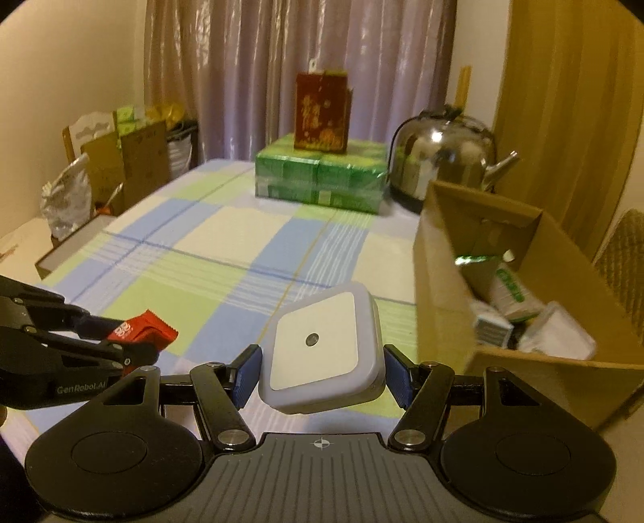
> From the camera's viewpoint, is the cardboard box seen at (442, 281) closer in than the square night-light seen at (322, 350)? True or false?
False
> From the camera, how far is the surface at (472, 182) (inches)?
21.8 inches
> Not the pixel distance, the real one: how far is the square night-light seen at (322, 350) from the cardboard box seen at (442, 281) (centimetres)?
17.7 centimetres
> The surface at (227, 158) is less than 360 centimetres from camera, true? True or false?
True
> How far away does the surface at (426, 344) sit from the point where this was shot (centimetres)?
28.5 centimetres
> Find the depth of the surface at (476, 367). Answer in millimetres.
166 millimetres
